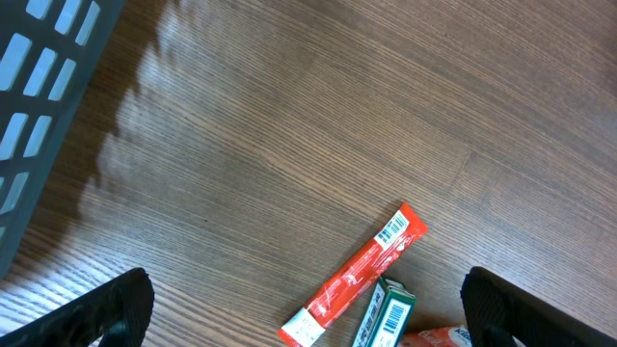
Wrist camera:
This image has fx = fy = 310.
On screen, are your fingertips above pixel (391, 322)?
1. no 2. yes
2.
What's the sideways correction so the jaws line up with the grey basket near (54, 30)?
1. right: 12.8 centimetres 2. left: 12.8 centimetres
2.
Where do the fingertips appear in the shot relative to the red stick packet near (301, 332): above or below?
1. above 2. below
1.
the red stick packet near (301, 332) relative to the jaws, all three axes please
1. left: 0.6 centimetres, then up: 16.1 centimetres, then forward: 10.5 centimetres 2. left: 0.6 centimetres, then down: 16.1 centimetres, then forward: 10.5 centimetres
2.
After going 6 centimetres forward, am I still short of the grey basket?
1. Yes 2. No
1.
